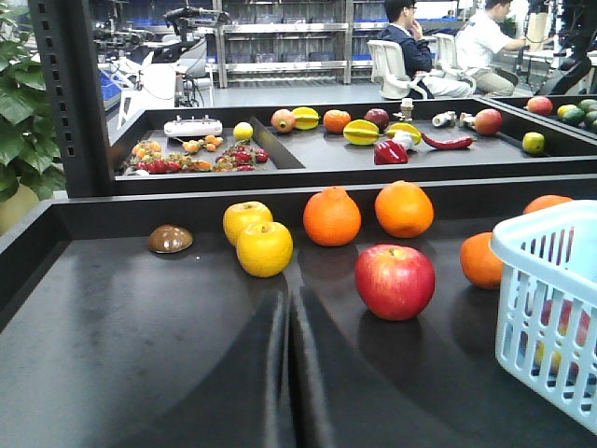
[request] Find the real distance, not the image one, between the point at <573, 135> and the point at <345, 205>. [cm]
[reply] 76.1
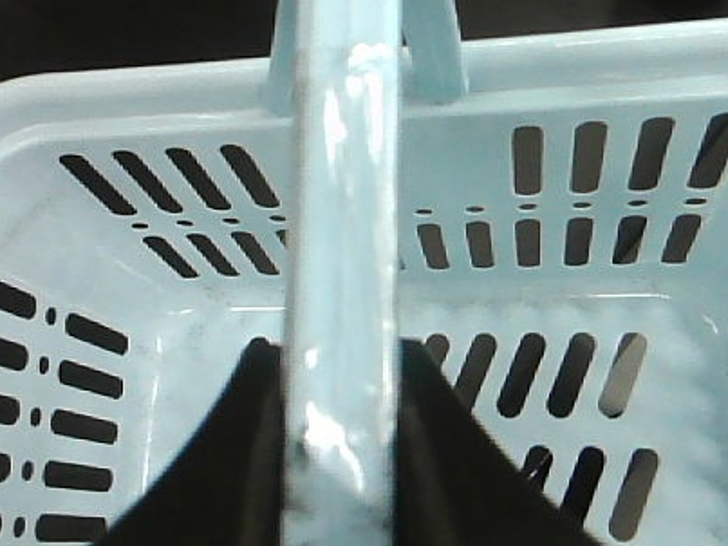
[request] Find the real distance, not the image one, between the point at <374, 286> and the point at <373, 328>. [cm]
[reply] 0.5
